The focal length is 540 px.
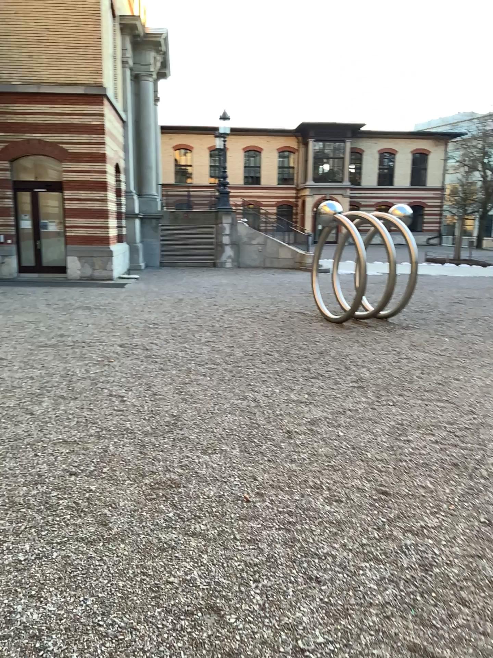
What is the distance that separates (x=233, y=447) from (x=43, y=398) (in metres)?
1.96

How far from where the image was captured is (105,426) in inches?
173

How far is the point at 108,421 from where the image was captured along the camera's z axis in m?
4.52

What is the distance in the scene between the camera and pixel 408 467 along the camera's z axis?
3.85 m

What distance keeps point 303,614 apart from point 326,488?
1.18 m

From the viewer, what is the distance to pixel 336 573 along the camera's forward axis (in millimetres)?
2662

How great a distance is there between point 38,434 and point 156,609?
2219 mm

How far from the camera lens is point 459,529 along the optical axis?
3068 millimetres

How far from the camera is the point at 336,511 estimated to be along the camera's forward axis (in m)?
3.23

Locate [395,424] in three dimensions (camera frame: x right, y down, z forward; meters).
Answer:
(1.28, 0.87, 4.66)

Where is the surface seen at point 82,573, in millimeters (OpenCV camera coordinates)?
(-777, 1195, 2594)

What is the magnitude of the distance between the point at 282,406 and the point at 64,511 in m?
2.32

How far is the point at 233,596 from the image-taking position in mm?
2471

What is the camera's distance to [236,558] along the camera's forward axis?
2.75m

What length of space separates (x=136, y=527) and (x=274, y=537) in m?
0.76

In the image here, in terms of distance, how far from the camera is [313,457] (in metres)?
3.97

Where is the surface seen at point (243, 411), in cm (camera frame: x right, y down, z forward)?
(-1, 79, 482)
